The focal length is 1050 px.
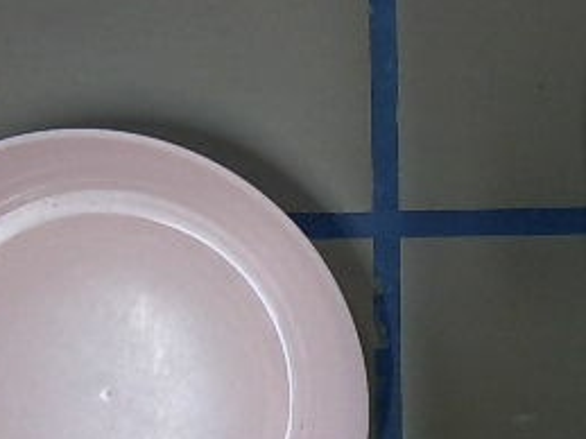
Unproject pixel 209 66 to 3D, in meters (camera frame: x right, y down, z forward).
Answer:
(-0.031, -0.056, 0.396)

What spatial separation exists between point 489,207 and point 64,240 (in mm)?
160

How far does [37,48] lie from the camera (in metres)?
0.403

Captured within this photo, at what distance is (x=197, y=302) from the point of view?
40.1cm

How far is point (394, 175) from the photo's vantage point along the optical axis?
1.283 ft

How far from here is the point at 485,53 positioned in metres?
0.383

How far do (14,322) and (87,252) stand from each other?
4.0 centimetres

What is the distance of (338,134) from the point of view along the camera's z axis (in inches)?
15.45

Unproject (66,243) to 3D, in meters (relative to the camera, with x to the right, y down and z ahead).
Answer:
(-0.085, 0.009, 0.404)

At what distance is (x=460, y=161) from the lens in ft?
1.272

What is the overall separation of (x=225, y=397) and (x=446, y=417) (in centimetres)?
8.6

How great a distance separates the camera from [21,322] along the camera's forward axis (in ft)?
1.342

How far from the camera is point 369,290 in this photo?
1.299 feet

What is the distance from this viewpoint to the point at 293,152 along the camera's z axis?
39.5 centimetres

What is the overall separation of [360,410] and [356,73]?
0.409ft

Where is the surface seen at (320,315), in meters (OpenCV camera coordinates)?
(0.010, 0.036, 0.388)

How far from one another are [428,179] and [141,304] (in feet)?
0.389

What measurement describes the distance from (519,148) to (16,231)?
0.624 feet
